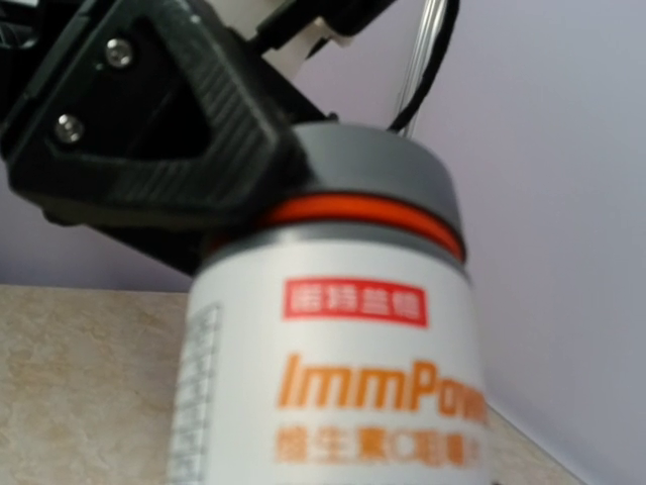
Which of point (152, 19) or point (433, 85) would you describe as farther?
point (433, 85)

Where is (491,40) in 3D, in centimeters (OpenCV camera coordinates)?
(27.7, -32.3, 77.1)

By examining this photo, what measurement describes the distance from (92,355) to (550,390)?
22.80 inches

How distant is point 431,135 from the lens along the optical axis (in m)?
0.88

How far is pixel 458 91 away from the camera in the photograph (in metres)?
0.83

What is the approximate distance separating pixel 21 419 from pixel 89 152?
0.43 meters

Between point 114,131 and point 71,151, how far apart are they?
11mm

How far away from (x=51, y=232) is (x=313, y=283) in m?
0.74

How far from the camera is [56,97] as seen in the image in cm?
10.9

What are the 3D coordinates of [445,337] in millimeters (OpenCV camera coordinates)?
(17, 13, 69)

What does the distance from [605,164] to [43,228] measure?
768 mm

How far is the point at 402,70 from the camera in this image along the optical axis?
0.90 metres

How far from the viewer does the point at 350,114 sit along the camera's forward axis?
88.4 cm

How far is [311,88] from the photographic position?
82.7 centimetres

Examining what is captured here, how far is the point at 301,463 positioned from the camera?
5.7 cm

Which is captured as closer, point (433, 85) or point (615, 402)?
point (615, 402)

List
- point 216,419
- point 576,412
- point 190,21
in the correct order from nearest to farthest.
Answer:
point 216,419 < point 190,21 < point 576,412

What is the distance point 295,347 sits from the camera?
0.06m

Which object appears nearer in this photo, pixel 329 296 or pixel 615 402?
pixel 329 296

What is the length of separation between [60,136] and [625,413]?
0.65 m

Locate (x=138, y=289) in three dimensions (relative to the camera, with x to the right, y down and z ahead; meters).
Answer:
(-0.286, 0.074, 0.796)

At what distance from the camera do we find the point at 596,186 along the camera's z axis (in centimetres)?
60.6

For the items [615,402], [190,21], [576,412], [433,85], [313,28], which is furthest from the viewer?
[433,85]
